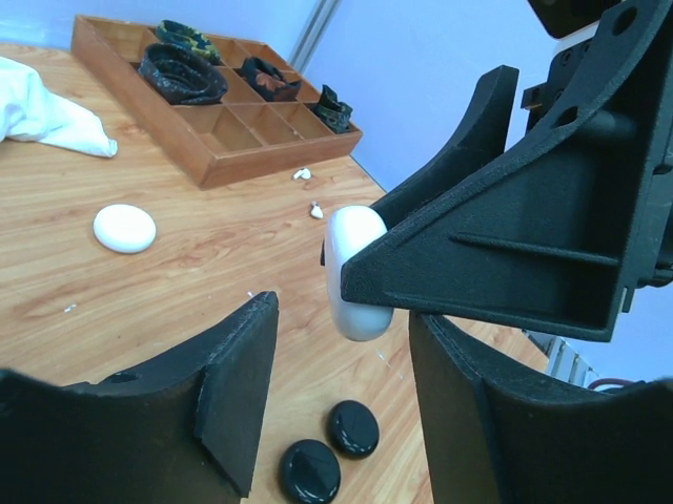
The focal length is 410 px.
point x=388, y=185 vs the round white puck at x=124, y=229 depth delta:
18.5 in
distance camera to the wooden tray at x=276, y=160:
21.3 in
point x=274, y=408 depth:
13.2 in
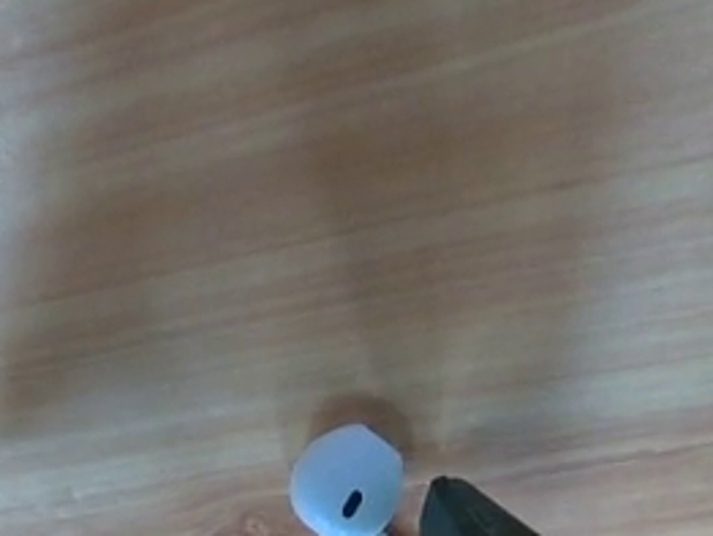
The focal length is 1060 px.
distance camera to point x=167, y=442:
6.0 in
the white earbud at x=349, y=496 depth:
5.9 in
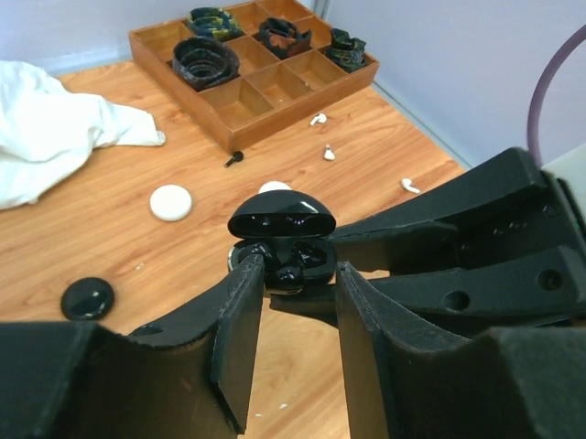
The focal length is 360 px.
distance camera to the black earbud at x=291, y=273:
6.0 in
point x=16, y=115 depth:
16.3 in
